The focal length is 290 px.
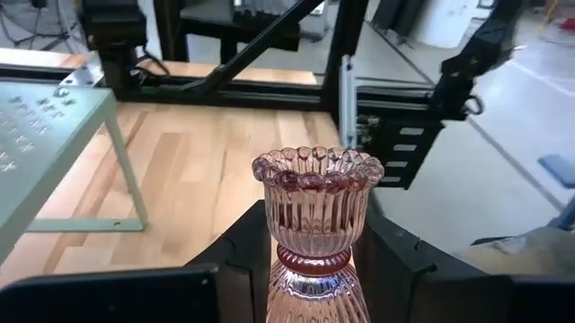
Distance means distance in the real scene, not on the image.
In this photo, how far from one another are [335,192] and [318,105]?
1.635 feet

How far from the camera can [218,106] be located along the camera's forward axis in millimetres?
546

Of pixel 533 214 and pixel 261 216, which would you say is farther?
pixel 533 214

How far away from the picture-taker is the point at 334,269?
0.089m

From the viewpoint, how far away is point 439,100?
557 millimetres

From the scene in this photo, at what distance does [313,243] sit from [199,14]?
0.777m

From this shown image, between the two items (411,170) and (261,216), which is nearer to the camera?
(261,216)

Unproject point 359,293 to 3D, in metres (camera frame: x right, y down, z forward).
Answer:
(0.022, 0.042, 0.093)

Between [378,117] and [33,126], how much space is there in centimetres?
50.7

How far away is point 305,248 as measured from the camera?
3.27 inches

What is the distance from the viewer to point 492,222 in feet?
4.797

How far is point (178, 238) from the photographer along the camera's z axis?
0.337 meters

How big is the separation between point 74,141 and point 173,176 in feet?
0.778

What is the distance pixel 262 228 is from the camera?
0.273ft

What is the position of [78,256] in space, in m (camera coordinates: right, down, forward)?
(-0.222, 0.097, 0.302)

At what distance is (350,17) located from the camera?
0.450 metres

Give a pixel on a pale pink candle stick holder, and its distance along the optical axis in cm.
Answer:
(316,208), 7.8 cm

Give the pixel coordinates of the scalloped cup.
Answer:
[316, 170]

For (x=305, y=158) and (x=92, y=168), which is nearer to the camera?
(x=305, y=158)
